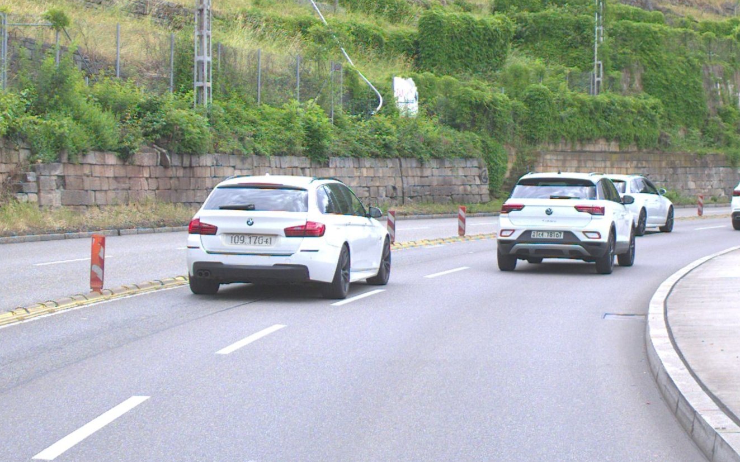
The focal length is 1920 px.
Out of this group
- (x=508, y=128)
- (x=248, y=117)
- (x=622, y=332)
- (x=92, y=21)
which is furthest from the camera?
(x=508, y=128)

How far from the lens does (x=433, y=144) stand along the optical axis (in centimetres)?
5789

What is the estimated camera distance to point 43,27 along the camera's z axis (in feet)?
147

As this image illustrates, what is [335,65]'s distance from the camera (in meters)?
55.3

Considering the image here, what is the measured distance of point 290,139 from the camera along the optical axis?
49.5m

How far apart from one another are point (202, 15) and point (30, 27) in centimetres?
1246

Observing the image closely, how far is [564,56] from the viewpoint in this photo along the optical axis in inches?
2992

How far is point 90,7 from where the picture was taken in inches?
2086

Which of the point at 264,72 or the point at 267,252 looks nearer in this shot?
the point at 267,252

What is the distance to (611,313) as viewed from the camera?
21.9 meters

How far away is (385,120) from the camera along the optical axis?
56.8 metres

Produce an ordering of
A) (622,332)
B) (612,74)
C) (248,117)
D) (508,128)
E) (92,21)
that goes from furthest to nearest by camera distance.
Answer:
(612,74), (508,128), (248,117), (92,21), (622,332)

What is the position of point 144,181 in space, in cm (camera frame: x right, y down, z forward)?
(-498, -108, 4212)

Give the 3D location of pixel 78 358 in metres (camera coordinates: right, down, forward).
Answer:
(-2.37, 1.03, 15.55)

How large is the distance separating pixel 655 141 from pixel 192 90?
99.8ft

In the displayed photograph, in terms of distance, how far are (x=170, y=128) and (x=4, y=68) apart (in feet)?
28.3

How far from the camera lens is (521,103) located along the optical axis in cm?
6470

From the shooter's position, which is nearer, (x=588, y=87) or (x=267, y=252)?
(x=267, y=252)

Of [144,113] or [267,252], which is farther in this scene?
[144,113]

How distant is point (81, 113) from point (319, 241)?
19.6m

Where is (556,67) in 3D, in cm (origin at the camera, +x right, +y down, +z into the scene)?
(679, -590, 6967)

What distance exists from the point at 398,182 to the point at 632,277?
89.2 feet

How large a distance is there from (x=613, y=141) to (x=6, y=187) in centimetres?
3748
